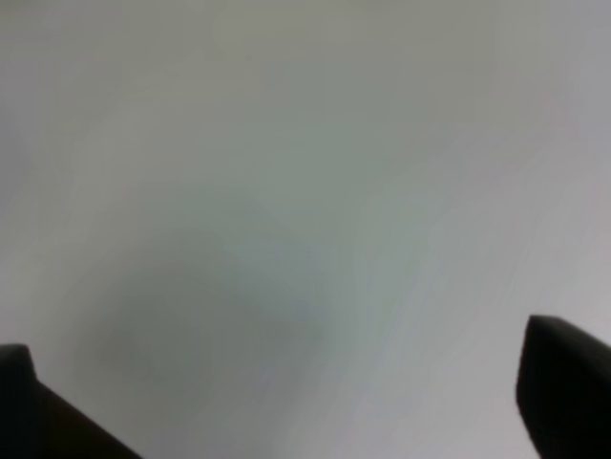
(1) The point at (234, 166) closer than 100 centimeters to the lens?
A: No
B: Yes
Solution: B
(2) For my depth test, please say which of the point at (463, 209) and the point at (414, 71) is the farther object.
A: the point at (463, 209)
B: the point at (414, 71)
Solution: B
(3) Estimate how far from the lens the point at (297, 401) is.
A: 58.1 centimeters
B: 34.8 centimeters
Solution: B
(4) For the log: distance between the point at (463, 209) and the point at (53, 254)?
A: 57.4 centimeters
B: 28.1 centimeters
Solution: B
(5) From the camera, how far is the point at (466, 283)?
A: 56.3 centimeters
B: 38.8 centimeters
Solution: B
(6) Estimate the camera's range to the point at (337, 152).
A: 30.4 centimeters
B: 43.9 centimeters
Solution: B
